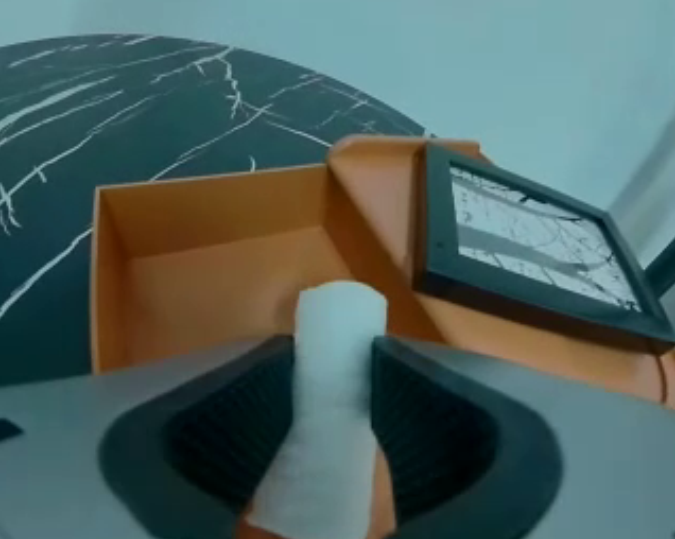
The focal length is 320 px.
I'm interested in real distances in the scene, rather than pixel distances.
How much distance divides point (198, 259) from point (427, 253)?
0.134m

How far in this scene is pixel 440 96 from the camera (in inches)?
18.19

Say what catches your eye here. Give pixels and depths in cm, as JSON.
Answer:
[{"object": "white-capped orange stick", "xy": [334, 412], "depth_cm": 11.3}]

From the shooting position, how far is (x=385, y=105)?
460mm

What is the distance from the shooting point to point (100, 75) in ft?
0.964

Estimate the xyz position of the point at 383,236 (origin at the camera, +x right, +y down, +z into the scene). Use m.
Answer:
(0.022, -0.015, 0.154)

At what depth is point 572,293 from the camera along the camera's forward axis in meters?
0.138

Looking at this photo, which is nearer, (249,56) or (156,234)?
(156,234)

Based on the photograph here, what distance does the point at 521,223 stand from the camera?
166 mm

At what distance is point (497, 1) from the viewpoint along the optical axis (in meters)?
0.328

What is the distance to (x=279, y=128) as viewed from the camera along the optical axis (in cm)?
33.0

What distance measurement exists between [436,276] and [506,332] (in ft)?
0.138

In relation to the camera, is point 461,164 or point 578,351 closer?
point 578,351

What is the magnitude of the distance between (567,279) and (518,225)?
38mm

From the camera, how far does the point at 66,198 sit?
0.188 m

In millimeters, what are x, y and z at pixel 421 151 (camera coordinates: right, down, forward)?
(56, -76, 197)

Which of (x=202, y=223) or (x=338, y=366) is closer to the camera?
(x=338, y=366)

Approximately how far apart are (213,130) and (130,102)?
106 mm
